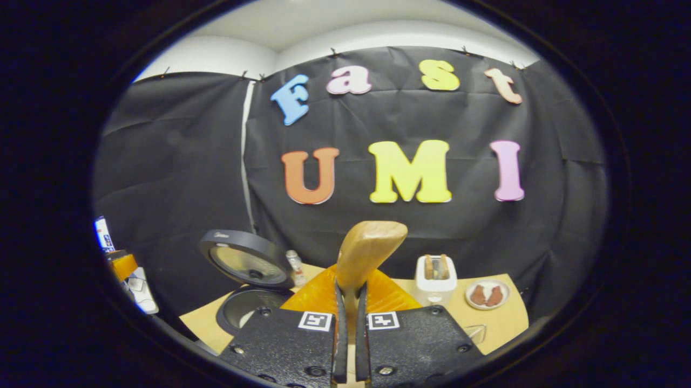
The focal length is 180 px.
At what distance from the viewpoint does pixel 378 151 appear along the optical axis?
74.9 centimetres

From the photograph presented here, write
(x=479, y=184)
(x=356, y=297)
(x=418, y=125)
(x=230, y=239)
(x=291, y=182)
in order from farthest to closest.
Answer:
(x=291, y=182), (x=418, y=125), (x=479, y=184), (x=230, y=239), (x=356, y=297)

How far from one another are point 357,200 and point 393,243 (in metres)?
0.702

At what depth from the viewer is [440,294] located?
0.360 meters

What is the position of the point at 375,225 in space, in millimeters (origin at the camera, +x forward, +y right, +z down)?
(95, 16, 17)

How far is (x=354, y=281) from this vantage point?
0.099 metres

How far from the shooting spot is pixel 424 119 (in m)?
0.672

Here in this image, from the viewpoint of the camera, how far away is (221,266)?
0.332 m

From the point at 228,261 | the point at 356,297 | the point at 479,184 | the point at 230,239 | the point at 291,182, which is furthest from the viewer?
the point at 291,182

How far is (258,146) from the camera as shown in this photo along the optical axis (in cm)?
84.4

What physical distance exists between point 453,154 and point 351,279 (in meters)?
0.777

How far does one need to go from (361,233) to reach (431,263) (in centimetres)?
52.0

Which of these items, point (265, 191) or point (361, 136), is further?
point (265, 191)

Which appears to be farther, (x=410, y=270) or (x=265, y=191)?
(x=265, y=191)

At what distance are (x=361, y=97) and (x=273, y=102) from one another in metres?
0.535

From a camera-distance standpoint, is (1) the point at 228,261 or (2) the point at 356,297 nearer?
(2) the point at 356,297

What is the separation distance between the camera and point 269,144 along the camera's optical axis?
2.787 feet

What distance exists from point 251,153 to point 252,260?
751 mm

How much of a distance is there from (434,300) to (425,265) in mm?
155

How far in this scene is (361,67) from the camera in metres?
0.707

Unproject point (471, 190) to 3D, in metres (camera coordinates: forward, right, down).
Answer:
(0.615, 0.546, -0.038)

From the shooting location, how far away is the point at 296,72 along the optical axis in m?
0.797

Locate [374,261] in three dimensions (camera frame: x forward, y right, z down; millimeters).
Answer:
(92, 16, 41)
